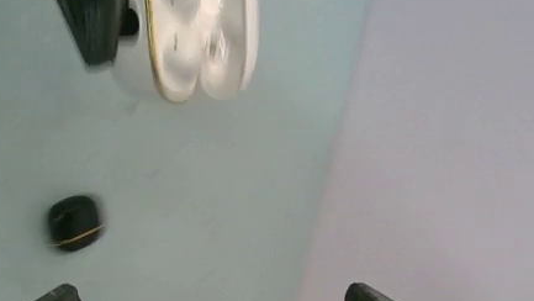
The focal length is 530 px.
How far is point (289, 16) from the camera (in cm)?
67.0
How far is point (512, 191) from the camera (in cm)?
70.2
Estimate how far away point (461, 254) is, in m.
0.719
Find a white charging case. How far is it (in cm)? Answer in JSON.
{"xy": [188, 48], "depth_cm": 17.0}
